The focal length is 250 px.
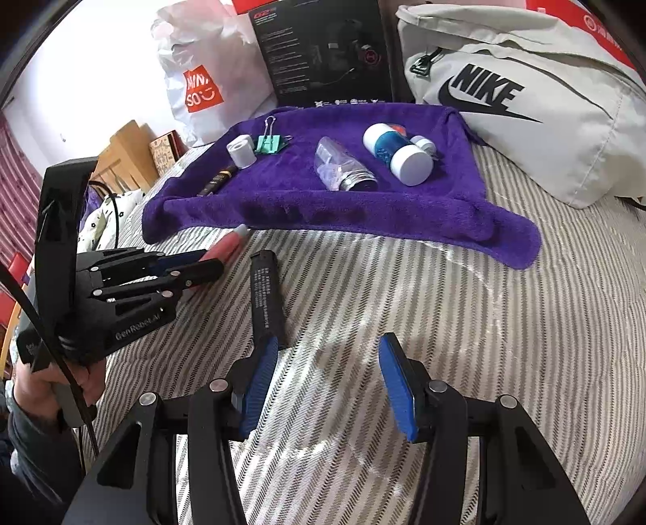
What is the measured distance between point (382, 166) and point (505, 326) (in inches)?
7.22

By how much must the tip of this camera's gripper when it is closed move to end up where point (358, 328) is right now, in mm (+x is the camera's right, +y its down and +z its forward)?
(17, -4, 19)

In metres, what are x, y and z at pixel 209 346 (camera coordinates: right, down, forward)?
(-0.086, 0.052, 0.161)

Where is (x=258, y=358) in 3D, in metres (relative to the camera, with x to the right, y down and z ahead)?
(-0.028, 0.033, 0.093)

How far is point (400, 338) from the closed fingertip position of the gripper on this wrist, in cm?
4.2

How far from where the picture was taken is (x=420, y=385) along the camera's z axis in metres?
0.077

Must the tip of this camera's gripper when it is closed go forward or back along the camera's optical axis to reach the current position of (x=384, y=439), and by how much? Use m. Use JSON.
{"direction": "back", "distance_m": 0.022}

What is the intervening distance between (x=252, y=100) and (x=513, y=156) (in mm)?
418

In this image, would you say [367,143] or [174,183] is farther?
[174,183]

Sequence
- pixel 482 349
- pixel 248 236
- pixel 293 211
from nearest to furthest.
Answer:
pixel 482 349
pixel 293 211
pixel 248 236

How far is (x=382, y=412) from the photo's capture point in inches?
4.58

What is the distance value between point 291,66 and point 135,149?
715 millimetres

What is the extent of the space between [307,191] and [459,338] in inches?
5.59

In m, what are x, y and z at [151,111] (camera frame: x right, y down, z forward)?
(-0.608, -0.559, 0.550)

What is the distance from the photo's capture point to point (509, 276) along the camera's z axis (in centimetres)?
14.2

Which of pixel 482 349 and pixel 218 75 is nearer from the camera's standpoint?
pixel 482 349

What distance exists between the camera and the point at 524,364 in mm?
108

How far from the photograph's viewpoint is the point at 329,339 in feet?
0.485

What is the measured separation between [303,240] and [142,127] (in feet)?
3.036

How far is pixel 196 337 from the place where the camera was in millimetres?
167

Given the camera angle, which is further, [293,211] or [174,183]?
[174,183]

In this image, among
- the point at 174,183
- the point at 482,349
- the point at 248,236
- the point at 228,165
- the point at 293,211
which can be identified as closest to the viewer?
the point at 482,349

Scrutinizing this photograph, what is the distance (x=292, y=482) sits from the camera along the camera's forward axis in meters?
0.100

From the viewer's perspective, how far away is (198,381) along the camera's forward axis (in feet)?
0.476

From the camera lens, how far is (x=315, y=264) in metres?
0.183

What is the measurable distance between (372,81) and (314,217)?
0.945 feet

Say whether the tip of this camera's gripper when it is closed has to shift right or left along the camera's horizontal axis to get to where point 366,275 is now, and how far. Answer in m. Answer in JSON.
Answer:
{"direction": "right", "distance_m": 0.025}
